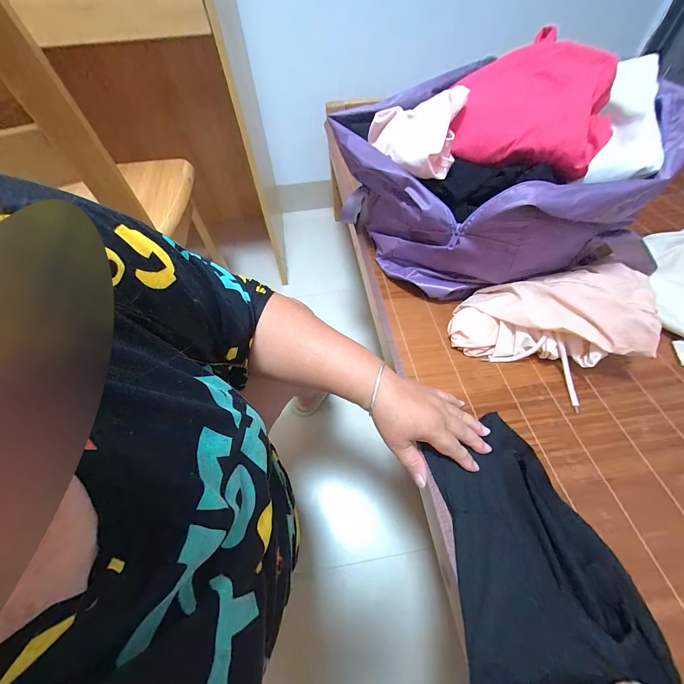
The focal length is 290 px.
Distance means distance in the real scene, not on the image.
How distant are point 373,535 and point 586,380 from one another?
537mm

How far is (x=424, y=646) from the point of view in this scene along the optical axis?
55.3 cm

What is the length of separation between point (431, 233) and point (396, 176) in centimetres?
10.1

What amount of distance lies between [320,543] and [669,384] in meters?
0.701

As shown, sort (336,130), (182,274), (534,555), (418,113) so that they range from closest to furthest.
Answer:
(182,274)
(534,555)
(418,113)
(336,130)

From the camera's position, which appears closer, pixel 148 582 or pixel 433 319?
pixel 148 582

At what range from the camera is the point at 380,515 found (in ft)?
2.249

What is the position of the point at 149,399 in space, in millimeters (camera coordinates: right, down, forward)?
(-119, 36, 178)

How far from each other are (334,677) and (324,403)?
530mm

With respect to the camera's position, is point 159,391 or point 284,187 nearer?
point 159,391

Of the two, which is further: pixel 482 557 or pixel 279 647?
pixel 279 647

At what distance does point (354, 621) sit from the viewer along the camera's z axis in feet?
1.903

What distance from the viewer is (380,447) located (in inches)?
29.72

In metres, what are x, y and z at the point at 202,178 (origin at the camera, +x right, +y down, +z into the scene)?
(-0.686, -0.805, 1.416)

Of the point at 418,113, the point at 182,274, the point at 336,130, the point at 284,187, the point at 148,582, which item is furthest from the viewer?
the point at 284,187

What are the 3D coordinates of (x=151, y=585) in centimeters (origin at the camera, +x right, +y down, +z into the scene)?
(-9.8, 12.5, 14.7)

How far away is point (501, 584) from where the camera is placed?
0.882 feet

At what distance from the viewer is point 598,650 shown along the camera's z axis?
0.224 metres

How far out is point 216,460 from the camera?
0.207 m

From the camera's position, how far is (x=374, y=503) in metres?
0.703

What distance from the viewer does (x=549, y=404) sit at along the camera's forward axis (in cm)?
39.7

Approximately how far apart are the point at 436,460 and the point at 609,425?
24.9 centimetres

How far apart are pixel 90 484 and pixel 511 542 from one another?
1.160 ft
